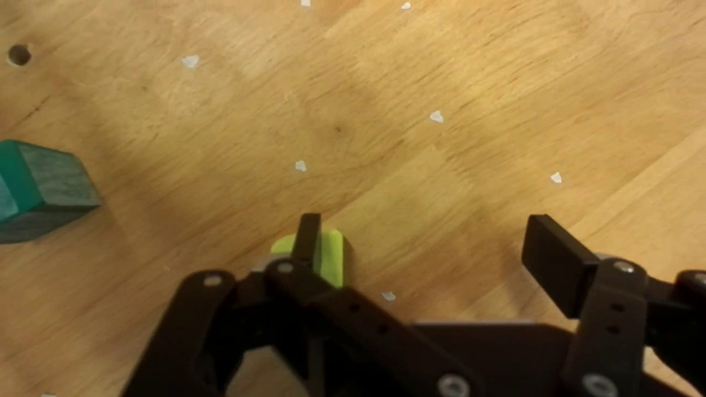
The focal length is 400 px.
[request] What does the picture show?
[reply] A black gripper is above a wooden surface, with a yellow-green object by its left finger and a green block at the left edge.
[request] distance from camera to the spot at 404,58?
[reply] Around 7.9 inches.
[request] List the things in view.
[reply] A black gripper, a green block, a yellow-green object, and a wooden surface with a small hole and scattered pale marks.
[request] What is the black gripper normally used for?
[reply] It is used for grasping and holding objects.
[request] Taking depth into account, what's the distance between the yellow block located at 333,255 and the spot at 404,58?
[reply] Around 4.1 inches.
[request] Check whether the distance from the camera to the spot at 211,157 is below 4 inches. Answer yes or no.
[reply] No.
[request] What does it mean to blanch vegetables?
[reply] Boil briefly, then cool in ice water.
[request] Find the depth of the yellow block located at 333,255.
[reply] Around 6.8 inches.
